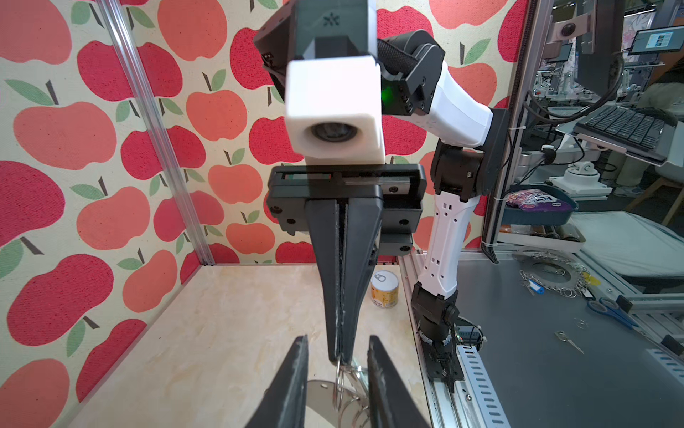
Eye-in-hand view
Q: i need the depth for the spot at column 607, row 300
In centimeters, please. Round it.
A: 60 centimeters
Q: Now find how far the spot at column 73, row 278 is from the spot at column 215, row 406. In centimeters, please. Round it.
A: 42 centimeters
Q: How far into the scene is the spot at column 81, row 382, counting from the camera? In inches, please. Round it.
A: 21 inches
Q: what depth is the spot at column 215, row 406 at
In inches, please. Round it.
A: 19 inches
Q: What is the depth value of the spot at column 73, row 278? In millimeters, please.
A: 537 millimeters
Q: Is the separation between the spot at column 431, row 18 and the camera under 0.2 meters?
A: no
